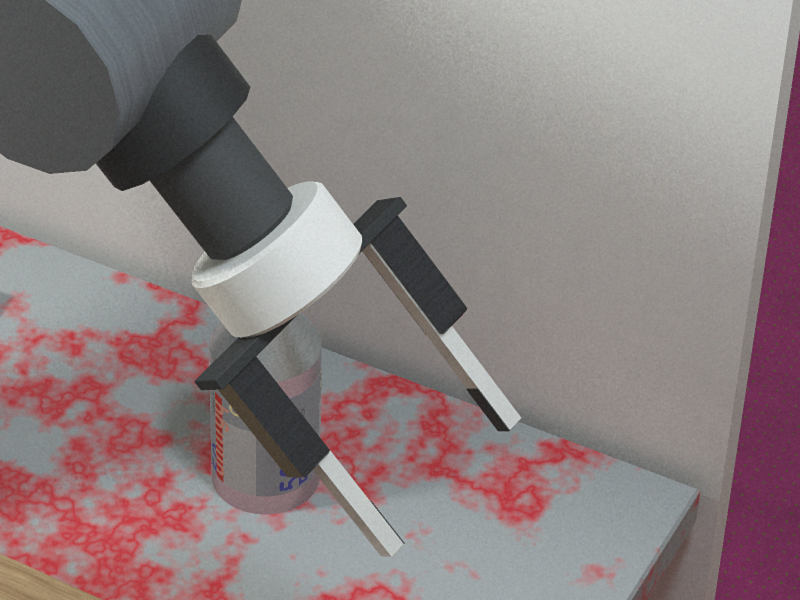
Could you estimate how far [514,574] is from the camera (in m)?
1.64

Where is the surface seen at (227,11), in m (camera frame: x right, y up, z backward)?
(-0.077, 0.129, -1.287)

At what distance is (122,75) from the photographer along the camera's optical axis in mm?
1217

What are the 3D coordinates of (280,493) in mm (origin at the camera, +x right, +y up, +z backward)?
(-69, -112, -1656)

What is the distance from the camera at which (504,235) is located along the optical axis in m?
1.66

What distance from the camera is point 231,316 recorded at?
129.6 centimetres

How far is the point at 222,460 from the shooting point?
165.2 centimetres

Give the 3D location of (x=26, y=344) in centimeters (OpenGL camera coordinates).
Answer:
(-23.0, -2.7, -176.9)

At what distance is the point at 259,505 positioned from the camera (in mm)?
1661

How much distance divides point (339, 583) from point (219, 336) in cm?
15.6

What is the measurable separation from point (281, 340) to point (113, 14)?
1.341ft

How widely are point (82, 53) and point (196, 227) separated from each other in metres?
0.12

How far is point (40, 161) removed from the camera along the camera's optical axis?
126.2 centimetres

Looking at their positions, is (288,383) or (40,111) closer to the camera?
(40,111)

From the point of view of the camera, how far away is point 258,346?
4.252ft

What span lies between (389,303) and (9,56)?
21.31 inches

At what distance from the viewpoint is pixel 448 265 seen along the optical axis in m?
1.69

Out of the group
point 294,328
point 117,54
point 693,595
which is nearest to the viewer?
point 117,54

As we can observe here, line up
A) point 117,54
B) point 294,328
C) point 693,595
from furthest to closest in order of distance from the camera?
1. point 693,595
2. point 294,328
3. point 117,54

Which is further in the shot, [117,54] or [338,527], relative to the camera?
[338,527]

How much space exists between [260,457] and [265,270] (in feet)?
1.22

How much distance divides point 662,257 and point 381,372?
229 mm
